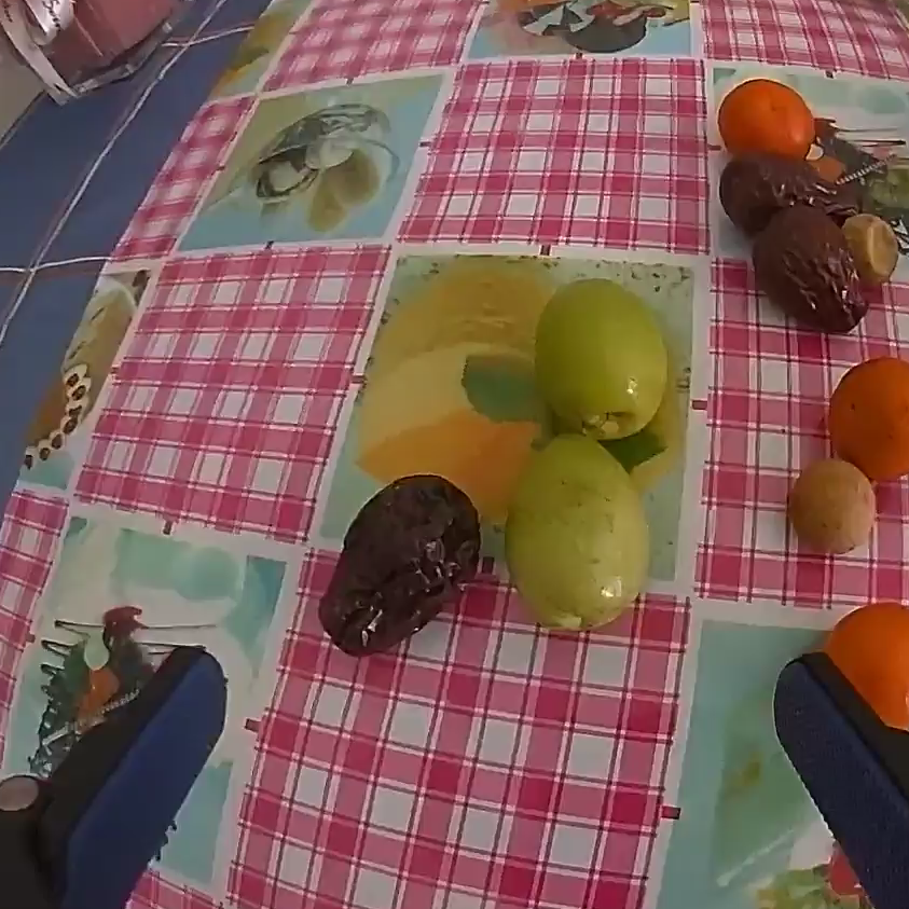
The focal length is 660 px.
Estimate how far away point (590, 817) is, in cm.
16.4
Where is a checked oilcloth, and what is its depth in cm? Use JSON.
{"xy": [538, 779], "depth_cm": 17.1}
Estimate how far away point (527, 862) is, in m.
0.16
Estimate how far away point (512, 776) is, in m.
0.17
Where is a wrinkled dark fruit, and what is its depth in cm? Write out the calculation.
Position in the image: (400, 565)
Edges: (325, 632), (468, 496)
Span in pixels = √((468 − 325)² + (632 − 496)²) = 197 px
Actual span ≈ 5.8 cm
Distance from the camera = focal length × actual span / span in pixels = 660 × 5.8 / 197 = 19.4 cm
